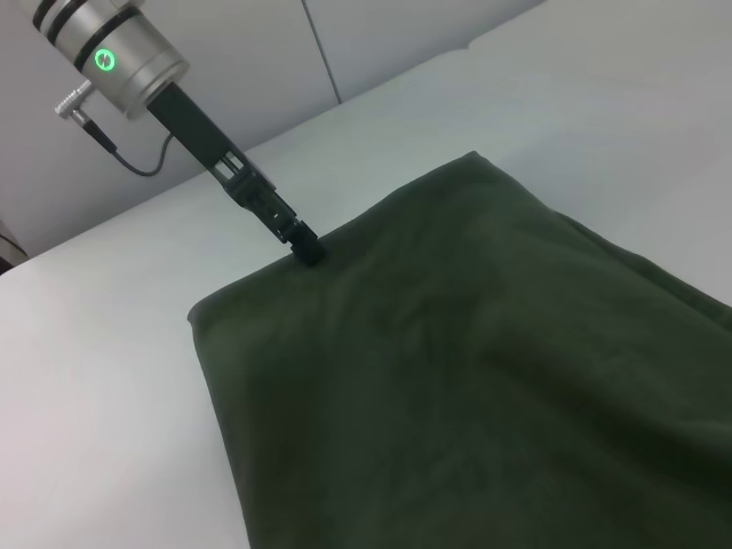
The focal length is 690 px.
Tell me: the point at (303,402) or the point at (485,53), which is nearer the camera? The point at (303,402).
Tell me: the point at (668,443) or the point at (405,396), which is nearer the camera? The point at (668,443).
Tell me: the point at (114,487) or the point at (63,196), which is nearer the camera? The point at (114,487).
Tell me the distance from the viewpoint to the point at (94,287). 62.4 centimeters.
Distance between the point at (114,487) and the point at (668,443) please 28.6 centimeters.
The point at (405,396) and the point at (485,53): distance? 53.2 centimeters.
Calculate the distance from the point at (63,196) to the point at (303,402). 50.7 centimeters.
